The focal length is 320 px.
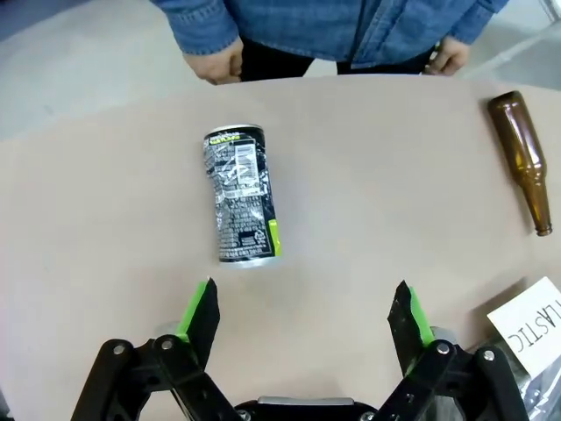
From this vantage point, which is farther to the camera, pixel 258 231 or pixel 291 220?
pixel 291 220

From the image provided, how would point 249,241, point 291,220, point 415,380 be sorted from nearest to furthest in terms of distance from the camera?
1. point 415,380
2. point 249,241
3. point 291,220

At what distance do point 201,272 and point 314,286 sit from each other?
106 mm

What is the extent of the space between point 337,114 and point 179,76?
1.056 metres

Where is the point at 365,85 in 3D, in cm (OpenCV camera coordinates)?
(9.2, -14.1, 31.8)

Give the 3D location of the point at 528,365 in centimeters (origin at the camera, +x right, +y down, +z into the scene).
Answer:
(25.6, 15.5, 22.9)

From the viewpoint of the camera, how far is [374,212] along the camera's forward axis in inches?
12.16

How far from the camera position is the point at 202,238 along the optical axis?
0.281 m

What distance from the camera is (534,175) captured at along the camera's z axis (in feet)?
1.008

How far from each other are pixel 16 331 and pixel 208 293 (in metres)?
0.290

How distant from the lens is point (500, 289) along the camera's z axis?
331mm

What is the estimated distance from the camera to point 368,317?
300mm

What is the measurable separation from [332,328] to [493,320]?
0.611 feet

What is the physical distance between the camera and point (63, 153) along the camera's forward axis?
263 millimetres

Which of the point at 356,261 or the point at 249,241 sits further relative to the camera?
the point at 356,261

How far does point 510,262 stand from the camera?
1.106ft

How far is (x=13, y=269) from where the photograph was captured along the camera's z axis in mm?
245

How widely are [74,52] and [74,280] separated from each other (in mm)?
1360

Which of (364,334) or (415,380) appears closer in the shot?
(415,380)

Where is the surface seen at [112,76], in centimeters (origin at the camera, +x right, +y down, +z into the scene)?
(-69.6, -57.3, 110.5)

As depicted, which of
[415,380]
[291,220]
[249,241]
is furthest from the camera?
[291,220]

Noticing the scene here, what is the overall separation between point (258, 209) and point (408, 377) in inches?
7.25

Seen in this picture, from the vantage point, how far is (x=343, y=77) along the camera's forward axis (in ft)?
1.034
